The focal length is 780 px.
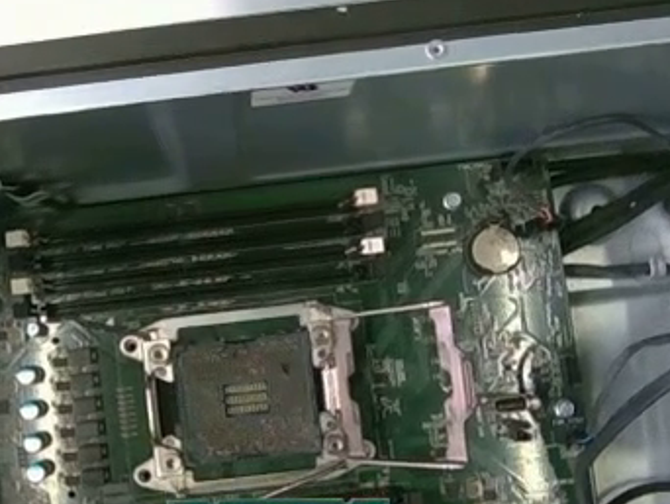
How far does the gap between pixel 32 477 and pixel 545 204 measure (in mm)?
248

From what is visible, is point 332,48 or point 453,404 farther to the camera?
point 453,404

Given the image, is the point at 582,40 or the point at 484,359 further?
the point at 484,359

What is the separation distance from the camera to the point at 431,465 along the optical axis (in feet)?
1.088

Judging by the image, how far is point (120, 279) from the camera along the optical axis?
12.89 inches

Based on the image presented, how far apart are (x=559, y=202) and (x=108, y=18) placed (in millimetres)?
227

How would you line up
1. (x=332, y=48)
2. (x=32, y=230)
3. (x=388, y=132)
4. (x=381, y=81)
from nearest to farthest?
1. (x=332, y=48)
2. (x=381, y=81)
3. (x=388, y=132)
4. (x=32, y=230)

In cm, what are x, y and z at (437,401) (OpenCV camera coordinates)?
(4.3, 6.4, 33.8)

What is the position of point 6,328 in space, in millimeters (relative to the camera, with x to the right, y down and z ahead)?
(-142, 33, 321)

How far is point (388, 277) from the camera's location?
13.49 inches

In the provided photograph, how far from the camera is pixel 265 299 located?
0.334 m

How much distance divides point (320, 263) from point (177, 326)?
6.7 centimetres

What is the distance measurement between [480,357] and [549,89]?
0.430 feet

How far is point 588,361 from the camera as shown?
361mm

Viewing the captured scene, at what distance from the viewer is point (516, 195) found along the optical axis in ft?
1.160

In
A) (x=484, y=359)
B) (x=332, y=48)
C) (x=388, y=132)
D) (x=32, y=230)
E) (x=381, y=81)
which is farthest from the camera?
(x=484, y=359)

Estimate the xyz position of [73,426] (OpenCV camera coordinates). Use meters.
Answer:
(-0.111, 0.074, 0.318)

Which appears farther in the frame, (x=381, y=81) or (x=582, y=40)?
(x=381, y=81)

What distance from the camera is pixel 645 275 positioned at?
0.371 metres

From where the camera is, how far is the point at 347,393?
32.6 centimetres

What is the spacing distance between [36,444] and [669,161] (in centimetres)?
30.6

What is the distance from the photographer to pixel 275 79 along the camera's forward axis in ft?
0.641

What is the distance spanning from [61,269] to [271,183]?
0.098m
